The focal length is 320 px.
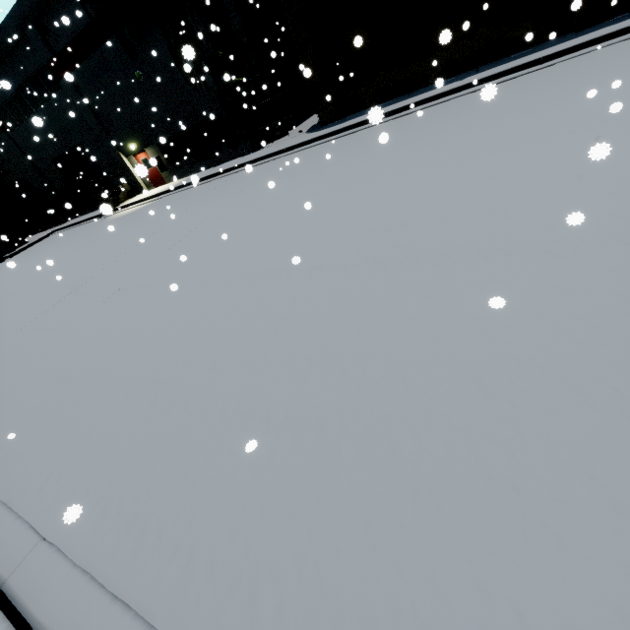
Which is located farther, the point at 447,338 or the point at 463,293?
the point at 463,293

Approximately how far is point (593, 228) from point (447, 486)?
3.43 meters

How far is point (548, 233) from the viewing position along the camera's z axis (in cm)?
381

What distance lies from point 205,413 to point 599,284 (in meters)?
4.24

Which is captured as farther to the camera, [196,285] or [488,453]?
[196,285]

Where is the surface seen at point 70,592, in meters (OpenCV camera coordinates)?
(-1.95, 2.21, 2.51)

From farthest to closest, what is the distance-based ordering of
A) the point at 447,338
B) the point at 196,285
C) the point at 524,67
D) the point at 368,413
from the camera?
the point at 524,67 > the point at 196,285 > the point at 447,338 > the point at 368,413

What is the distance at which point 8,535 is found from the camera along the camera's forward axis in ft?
10.5

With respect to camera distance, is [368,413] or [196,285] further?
[196,285]

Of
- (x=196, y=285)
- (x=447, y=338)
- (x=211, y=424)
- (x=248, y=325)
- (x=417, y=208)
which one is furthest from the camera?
(x=196, y=285)

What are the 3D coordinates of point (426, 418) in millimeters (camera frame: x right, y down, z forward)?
(923, 858, 2602)

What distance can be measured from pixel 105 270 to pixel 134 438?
908 cm

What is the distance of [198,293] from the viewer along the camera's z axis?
20.6 ft

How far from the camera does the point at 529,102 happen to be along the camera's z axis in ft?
25.6

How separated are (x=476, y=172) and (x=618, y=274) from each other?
363 centimetres

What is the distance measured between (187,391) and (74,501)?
59.9 inches

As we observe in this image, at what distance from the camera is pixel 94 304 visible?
8.29 metres

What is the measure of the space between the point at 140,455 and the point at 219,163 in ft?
66.2

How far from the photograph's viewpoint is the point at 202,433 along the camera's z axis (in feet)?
11.1

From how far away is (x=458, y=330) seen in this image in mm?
3178

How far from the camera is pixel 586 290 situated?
9.78 ft

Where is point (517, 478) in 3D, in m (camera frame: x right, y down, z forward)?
(1.33, 1.08, 2.07)

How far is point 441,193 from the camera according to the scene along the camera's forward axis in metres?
5.71
